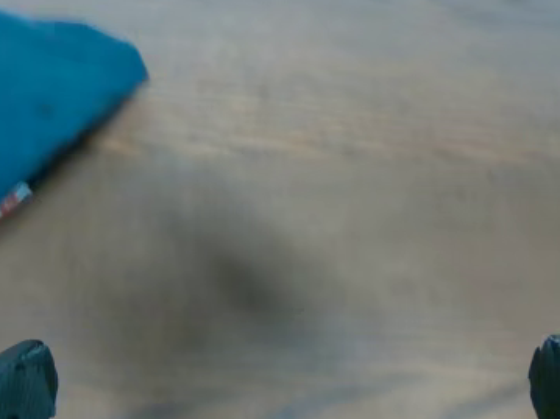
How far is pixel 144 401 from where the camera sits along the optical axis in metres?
0.303

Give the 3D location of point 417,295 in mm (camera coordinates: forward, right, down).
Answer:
(358, 97, 60)

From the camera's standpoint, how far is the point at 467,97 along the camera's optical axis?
0.475m

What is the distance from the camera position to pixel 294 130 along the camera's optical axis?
1.406ft

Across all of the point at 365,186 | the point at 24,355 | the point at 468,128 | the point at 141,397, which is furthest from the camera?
the point at 468,128

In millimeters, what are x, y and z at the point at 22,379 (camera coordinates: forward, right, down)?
(88, -43, 29)

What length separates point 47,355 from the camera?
96 millimetres

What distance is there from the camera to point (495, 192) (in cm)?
41.5

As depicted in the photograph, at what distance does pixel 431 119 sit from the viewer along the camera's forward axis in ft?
1.489

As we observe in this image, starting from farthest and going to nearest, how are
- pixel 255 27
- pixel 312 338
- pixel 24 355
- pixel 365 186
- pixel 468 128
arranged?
pixel 255 27 → pixel 468 128 → pixel 365 186 → pixel 312 338 → pixel 24 355

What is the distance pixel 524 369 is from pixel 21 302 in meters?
0.331

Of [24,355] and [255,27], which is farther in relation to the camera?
[255,27]

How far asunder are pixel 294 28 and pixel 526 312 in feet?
1.095

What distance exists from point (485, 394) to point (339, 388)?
0.315ft

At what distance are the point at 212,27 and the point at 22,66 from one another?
19.3 centimetres

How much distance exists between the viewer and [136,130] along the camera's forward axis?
1.346 ft

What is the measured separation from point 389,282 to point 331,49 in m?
0.248

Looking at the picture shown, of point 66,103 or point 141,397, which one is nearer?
point 141,397

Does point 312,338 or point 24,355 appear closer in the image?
point 24,355

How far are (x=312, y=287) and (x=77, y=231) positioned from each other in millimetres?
168

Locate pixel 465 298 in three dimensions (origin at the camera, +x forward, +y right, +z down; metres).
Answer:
(0.361, 0.133, 0.063)

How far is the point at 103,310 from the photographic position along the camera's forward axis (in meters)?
0.328

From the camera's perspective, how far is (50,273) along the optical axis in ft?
1.109
